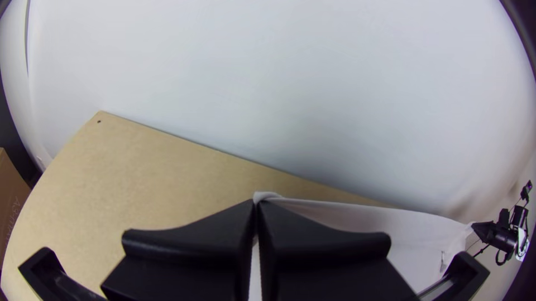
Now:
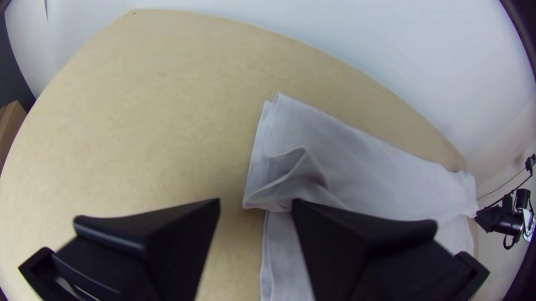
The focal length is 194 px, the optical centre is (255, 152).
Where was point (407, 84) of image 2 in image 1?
[407, 188]
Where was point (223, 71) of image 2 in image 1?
hidden
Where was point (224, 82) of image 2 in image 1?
hidden
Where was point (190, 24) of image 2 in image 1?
[162, 162]
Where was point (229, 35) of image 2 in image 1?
[207, 184]
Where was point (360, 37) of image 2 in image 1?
[363, 158]
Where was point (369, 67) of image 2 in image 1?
[368, 183]
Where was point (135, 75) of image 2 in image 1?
[106, 252]
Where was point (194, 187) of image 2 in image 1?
out of view
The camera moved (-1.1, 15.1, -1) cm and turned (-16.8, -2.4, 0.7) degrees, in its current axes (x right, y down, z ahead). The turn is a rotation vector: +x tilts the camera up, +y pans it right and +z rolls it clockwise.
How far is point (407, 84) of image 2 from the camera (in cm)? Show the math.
In image 1: (407, 188)
Lens distortion: too large to triangulate
Depth by eye ≈ 35.1 cm
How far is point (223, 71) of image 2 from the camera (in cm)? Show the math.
In image 1: hidden, so can't triangulate
Depth by eye ≈ 21.2 cm
